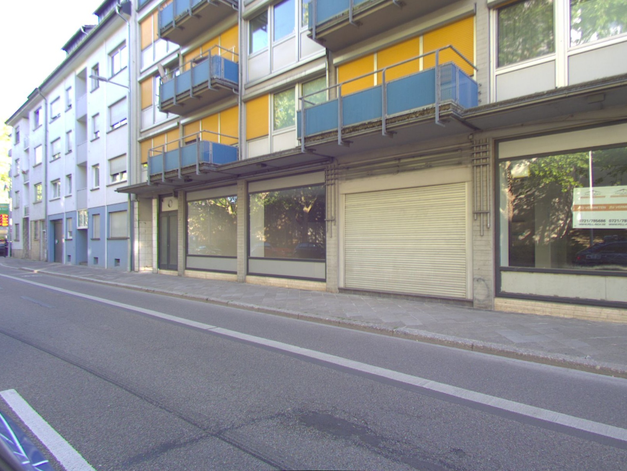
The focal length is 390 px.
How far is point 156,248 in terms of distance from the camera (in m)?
17.3

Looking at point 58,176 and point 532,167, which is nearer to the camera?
point 532,167

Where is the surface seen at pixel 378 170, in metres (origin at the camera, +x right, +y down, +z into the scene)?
(1.59, -1.54, 9.54)

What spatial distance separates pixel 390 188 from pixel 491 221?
2494 mm

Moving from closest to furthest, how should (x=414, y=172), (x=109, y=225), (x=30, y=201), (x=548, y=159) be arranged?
(x=548, y=159), (x=414, y=172), (x=109, y=225), (x=30, y=201)

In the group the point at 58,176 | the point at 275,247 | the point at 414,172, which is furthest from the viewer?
the point at 58,176

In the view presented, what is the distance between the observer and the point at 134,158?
18.8 m

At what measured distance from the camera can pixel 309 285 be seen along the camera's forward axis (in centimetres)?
1116

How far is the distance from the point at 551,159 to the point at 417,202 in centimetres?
275

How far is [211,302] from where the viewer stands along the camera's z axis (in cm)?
1027

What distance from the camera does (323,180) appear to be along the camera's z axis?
10910 millimetres

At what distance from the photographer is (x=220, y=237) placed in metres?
17.1

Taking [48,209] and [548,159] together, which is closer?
[548,159]

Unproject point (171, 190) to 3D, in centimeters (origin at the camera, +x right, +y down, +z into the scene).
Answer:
(-597, -184, 1650)

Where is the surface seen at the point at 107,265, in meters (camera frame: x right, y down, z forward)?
(-11.08, 1.56, 21.18)

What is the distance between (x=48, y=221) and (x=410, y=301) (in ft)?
97.4

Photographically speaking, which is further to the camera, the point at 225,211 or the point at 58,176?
the point at 58,176

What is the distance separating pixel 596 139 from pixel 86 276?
19.3m

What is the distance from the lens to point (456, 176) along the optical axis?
328 inches

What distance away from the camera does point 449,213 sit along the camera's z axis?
333 inches

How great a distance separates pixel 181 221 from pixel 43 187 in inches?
819

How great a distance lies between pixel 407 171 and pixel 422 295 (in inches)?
110

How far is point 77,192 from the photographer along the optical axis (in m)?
24.9
